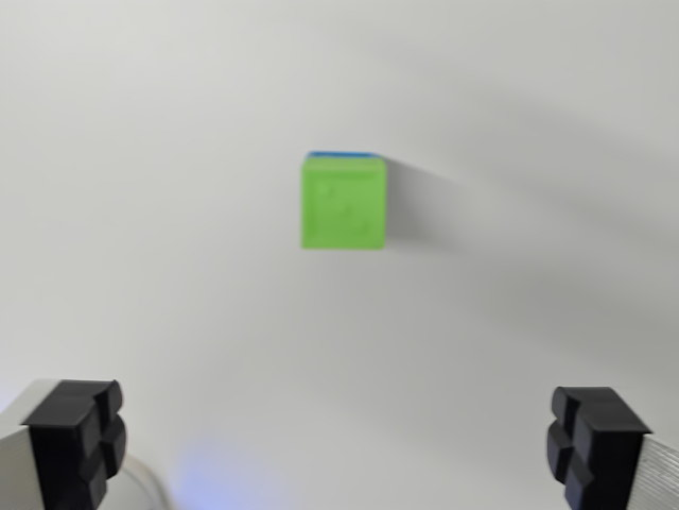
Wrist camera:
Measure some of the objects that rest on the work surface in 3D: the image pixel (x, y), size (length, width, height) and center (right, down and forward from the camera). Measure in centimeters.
1. green cube: [344, 194]; [5.5, 5.2, 10.3]; [0.4, -4.5, 38.7] cm

